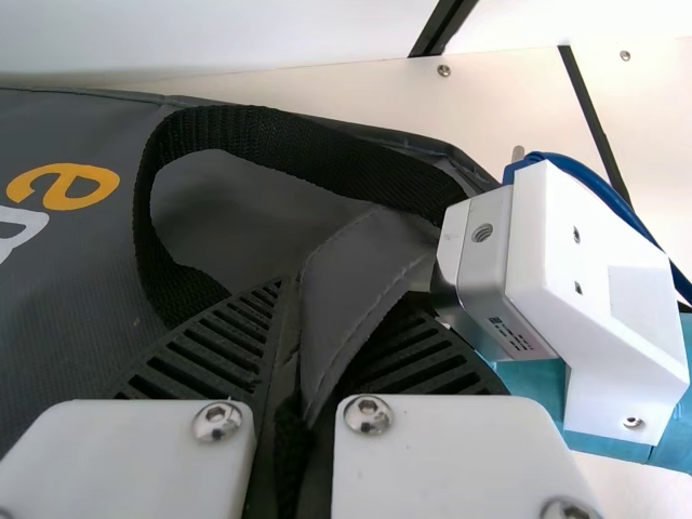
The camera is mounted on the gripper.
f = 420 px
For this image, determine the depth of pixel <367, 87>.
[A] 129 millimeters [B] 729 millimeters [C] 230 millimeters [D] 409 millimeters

[D] 409 millimeters

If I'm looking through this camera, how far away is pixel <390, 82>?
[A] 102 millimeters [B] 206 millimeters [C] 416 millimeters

[C] 416 millimeters

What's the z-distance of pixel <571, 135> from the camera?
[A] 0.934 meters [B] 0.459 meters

[B] 0.459 meters

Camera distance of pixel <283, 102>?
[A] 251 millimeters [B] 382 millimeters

[B] 382 millimeters

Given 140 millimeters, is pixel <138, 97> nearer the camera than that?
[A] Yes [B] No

[B] No

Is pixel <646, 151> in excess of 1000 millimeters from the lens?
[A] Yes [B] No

[B] No

